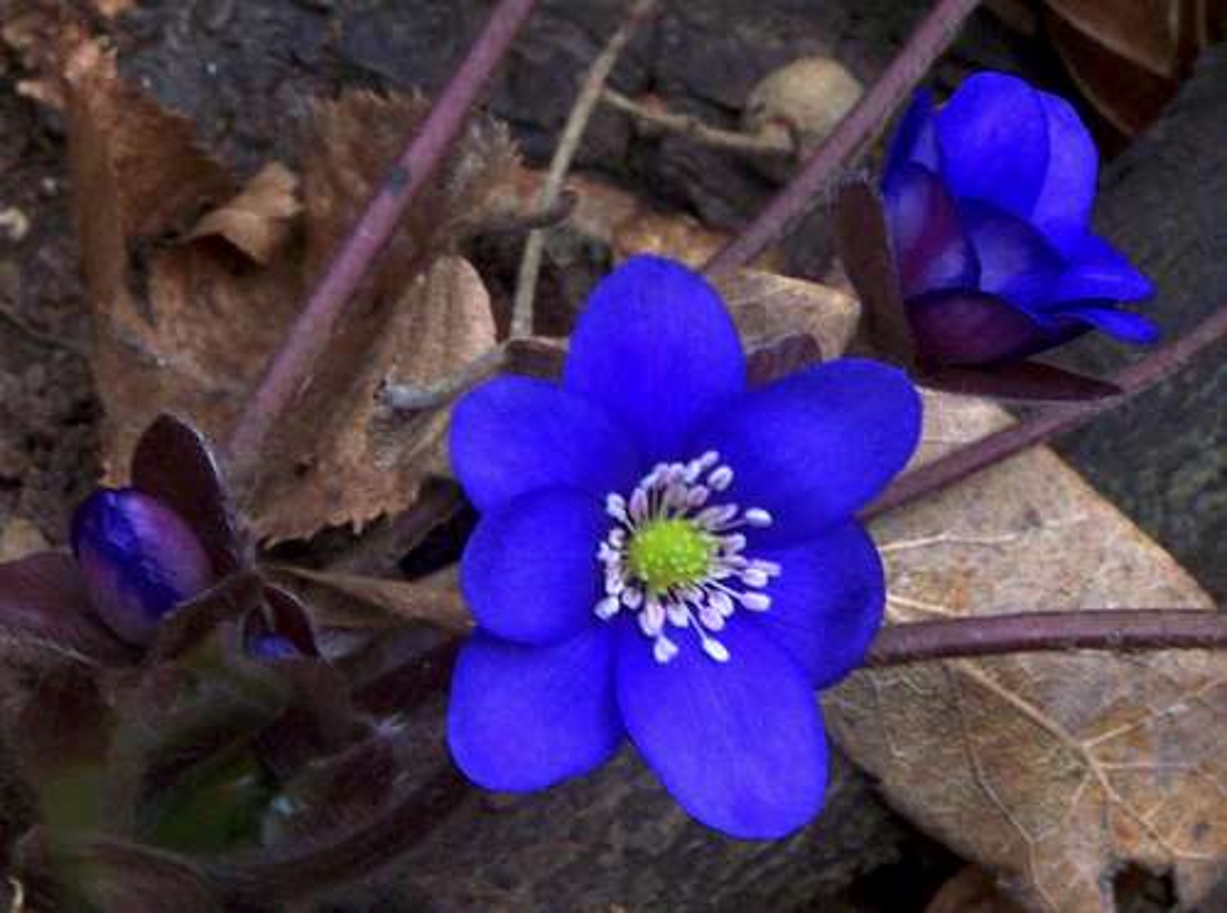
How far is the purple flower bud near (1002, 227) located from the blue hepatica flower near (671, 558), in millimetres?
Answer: 24 millimetres.
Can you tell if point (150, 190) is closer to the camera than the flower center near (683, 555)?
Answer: No.
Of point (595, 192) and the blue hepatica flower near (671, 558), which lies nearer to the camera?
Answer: The blue hepatica flower near (671, 558).
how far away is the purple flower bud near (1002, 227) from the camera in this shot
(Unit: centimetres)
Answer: 15.0 centimetres.
